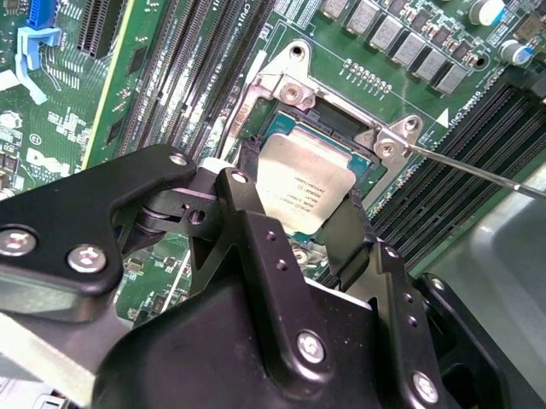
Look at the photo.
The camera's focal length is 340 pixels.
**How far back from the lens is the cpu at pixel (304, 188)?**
Approximately 14.7 cm

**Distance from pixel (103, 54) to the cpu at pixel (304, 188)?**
Approximately 9.3 cm

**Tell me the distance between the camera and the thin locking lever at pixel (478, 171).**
Approximately 14.9 cm

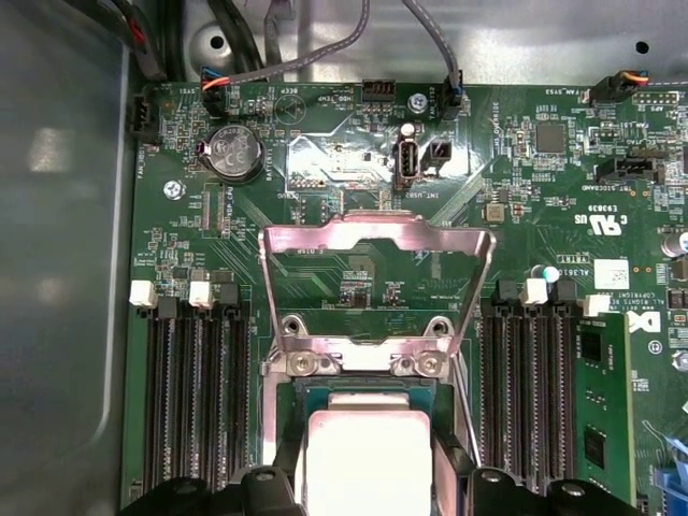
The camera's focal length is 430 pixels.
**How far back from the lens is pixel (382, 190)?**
Approximately 16.5 cm

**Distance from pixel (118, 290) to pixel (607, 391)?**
Approximately 17.4 cm

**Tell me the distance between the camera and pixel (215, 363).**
Approximately 15.7 cm

